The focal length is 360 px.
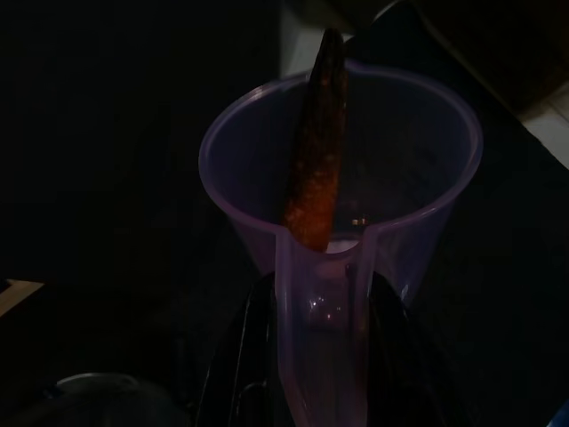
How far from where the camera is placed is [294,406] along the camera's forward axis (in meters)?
0.099

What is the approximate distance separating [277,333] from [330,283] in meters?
0.020

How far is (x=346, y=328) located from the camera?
0.313ft

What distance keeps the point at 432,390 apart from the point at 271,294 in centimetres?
4.2

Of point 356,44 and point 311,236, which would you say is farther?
point 356,44

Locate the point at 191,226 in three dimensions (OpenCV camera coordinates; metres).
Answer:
(-0.155, 0.029, 0.591)

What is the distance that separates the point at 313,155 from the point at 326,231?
29 millimetres

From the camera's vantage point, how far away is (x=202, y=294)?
0.571 metres

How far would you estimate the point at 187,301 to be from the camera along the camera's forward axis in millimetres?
565

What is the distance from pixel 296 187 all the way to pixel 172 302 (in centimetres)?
49.8

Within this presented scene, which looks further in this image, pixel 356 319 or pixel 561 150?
pixel 561 150

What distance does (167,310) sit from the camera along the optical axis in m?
0.558

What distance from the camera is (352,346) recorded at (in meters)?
0.095

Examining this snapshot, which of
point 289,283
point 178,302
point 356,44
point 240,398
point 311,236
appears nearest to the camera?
point 240,398

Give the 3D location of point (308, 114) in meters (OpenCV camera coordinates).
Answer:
(0.008, -0.031, 0.116)

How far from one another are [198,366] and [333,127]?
52.6cm

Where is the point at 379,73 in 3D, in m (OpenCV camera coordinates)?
(0.037, -0.053, 0.139)

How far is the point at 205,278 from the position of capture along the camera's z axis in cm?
57.7

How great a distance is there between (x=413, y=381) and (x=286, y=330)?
31 mm

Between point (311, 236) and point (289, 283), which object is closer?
point (289, 283)

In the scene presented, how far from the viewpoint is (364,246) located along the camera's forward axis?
0.311 ft

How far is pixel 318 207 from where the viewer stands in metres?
0.125

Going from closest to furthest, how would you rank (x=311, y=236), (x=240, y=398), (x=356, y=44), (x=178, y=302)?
(x=240, y=398), (x=311, y=236), (x=178, y=302), (x=356, y=44)
